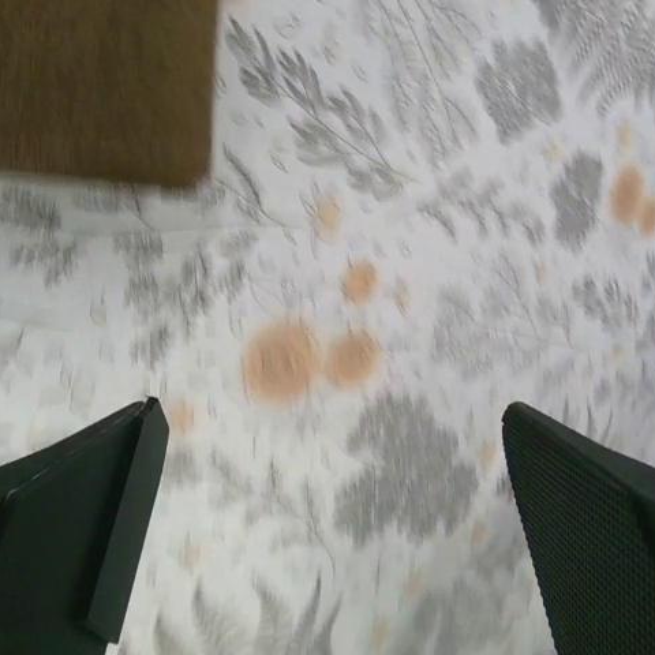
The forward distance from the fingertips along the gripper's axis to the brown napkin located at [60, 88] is 7.4 centimeters.
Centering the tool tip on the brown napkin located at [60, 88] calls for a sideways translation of 7.5 centimeters left.
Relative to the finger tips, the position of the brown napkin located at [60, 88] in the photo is higher.
